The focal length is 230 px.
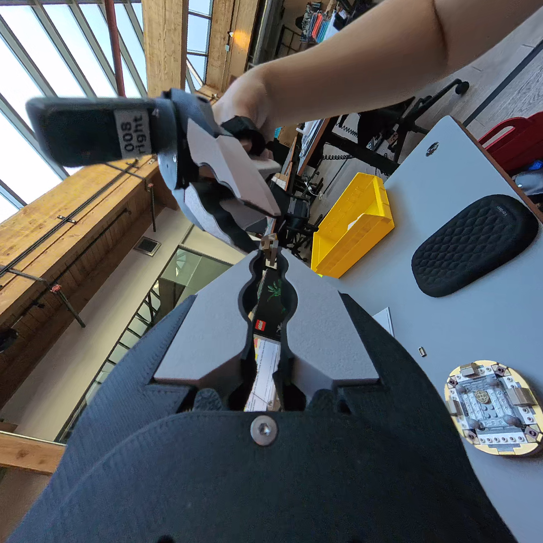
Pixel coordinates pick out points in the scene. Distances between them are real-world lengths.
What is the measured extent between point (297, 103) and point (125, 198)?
457.1 cm

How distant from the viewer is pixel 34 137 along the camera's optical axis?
10.882 ft

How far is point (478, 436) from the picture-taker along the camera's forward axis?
27.6 centimetres

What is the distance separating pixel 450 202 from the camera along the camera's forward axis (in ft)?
1.512

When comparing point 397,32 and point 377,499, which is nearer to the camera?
point 377,499

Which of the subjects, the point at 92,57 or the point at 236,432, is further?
the point at 92,57

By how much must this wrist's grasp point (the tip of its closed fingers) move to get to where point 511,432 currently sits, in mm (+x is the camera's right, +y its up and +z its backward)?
(265, -191, -98)

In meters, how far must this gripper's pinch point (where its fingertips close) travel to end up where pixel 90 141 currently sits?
0.161

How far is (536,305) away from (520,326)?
3.2 cm

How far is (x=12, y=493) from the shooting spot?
9.697ft

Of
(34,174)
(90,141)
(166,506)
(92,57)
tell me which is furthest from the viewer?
(92,57)

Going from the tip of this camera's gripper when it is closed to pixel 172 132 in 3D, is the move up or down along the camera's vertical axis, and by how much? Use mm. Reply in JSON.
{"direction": "up", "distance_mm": 97}

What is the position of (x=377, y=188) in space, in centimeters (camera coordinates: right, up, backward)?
(30.4, 23.9, -65.5)

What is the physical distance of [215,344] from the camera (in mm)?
74

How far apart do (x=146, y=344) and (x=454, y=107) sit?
2.334 metres

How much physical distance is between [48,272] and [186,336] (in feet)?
12.861

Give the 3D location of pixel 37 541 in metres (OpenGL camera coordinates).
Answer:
(-0.039, -0.045, -0.038)

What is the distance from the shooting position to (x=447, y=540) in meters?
0.037

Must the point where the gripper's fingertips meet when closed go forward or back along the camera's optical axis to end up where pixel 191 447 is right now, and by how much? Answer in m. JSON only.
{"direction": "back", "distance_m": 0.105}

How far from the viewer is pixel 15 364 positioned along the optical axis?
10.392 feet

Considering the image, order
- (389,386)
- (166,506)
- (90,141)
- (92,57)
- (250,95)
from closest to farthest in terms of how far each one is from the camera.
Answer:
(166,506) → (389,386) → (90,141) → (250,95) → (92,57)

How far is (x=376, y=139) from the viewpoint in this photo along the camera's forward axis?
2.369 metres

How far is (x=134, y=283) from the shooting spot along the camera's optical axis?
4.409 metres

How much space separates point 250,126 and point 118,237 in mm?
5521

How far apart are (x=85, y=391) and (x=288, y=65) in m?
4.553

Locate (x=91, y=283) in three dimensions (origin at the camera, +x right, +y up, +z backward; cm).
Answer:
(-325.5, -21.7, -411.3)

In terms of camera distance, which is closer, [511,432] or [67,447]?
[67,447]
